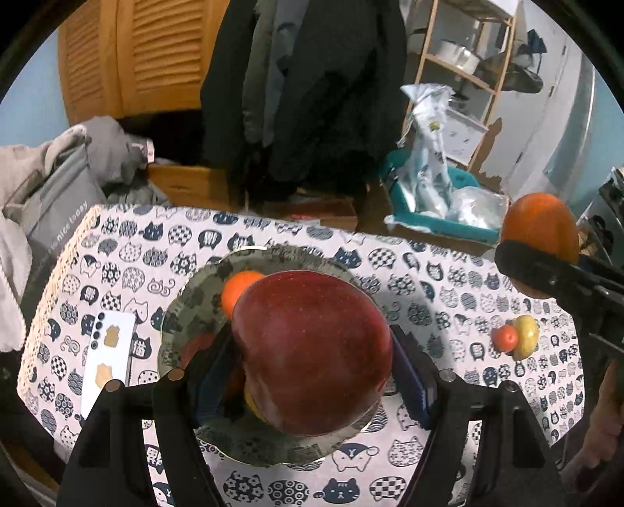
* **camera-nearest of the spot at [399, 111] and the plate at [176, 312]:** the plate at [176, 312]
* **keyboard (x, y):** no keyboard visible
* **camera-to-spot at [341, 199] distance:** 77.0 centimetres
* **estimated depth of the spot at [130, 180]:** 54.2 centimetres
